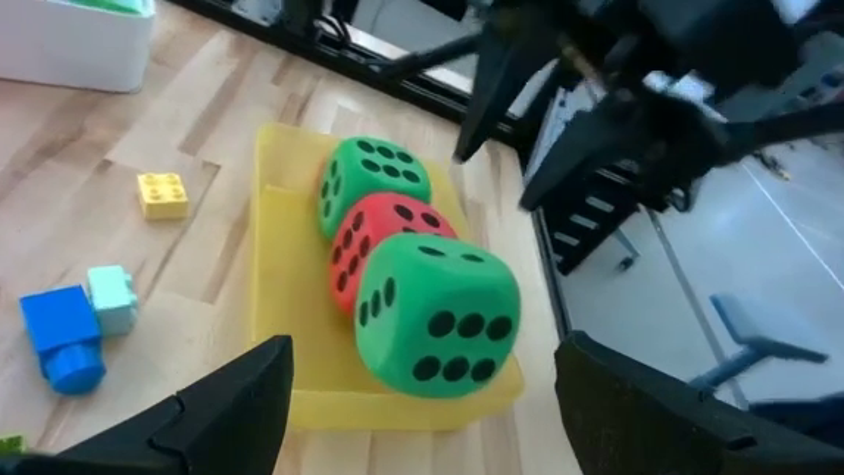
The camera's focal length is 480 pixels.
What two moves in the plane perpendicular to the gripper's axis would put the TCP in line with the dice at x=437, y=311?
right 2.2 centimeters; down 5.4 centimeters

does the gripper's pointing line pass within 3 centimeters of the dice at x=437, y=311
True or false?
false

